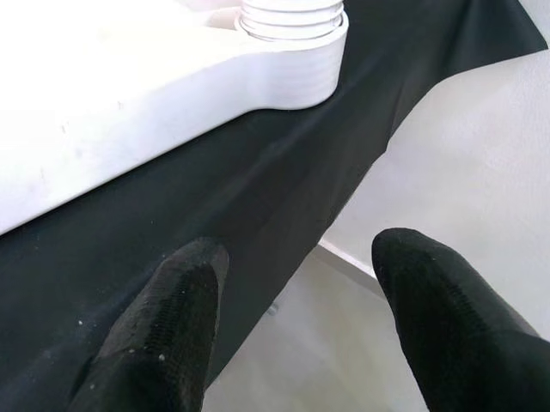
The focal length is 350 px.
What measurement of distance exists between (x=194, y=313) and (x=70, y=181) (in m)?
0.139

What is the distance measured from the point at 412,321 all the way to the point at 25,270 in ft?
0.558

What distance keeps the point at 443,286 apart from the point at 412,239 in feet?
0.052

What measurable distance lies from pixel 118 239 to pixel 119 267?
0.016m

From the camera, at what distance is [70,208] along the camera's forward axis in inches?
7.22

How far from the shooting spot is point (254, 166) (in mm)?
206

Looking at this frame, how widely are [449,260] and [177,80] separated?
0.540ft

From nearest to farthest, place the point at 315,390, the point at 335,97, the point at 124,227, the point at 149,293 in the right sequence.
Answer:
the point at 149,293
the point at 124,227
the point at 335,97
the point at 315,390

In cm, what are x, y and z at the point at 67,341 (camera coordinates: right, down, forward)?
(-8.6, 5.6, 14.3)

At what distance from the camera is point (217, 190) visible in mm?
194

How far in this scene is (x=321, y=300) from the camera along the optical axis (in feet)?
3.045

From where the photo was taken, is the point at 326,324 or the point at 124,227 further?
the point at 326,324

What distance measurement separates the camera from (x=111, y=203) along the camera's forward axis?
0.186 metres

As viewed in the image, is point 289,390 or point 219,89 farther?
point 289,390

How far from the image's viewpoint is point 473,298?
6.4 centimetres

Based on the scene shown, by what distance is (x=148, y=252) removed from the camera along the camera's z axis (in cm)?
17.0

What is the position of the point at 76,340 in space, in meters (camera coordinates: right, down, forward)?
(-0.083, 0.055, 0.143)

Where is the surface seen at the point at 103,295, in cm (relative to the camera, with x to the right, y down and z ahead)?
(-7.8, 4.0, 15.6)

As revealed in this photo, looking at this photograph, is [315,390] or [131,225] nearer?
[131,225]

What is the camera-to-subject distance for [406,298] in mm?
83

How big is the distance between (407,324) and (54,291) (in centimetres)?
15.2

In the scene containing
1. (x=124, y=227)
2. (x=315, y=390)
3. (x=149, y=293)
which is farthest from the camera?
(x=315, y=390)

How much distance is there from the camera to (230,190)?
0.639 ft
